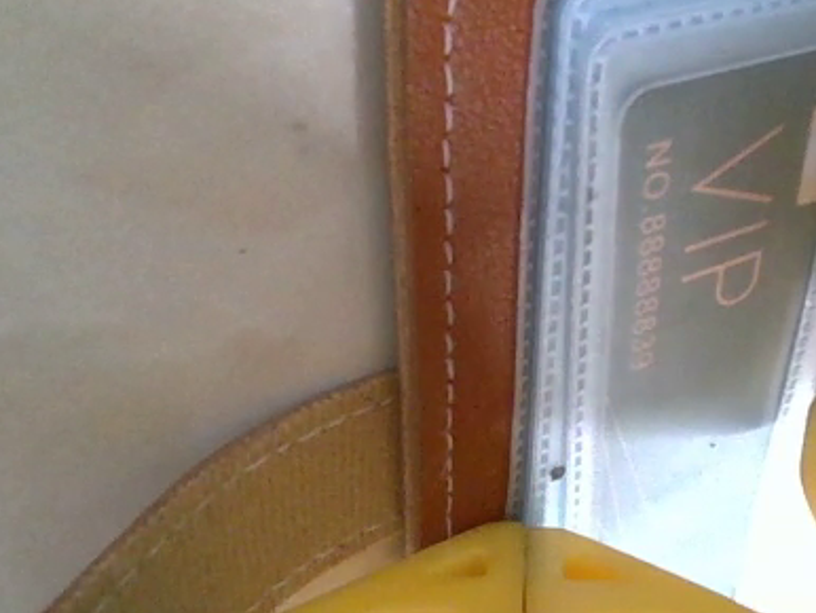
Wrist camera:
Prompt: Horizontally speaking, is the grey VIP credit card at x=728, y=161 right of the tool tip?
Response: yes

Prompt: What is the depth gap between the gripper fingertips and the grey VIP credit card at x=728, y=161, along the approach direction only in meters?
Response: about 0.005 meters

Prompt: you need to point at the grey VIP credit card at x=728, y=161 - up or down in your camera picture?
Response: up

